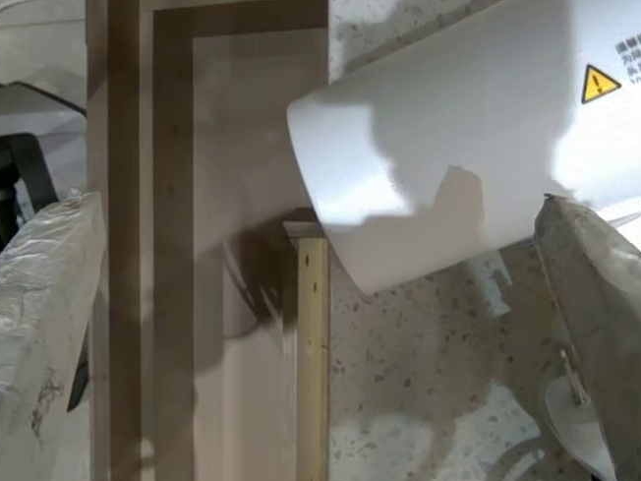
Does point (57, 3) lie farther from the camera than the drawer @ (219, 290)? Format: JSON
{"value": true}
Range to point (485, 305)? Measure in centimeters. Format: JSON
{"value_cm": 23.7}
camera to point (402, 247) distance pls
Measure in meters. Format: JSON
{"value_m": 0.189}
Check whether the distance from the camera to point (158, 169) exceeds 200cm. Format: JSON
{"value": false}
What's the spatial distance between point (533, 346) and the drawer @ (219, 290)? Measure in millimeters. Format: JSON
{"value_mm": 612}
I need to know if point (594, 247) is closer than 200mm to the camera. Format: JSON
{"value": true}
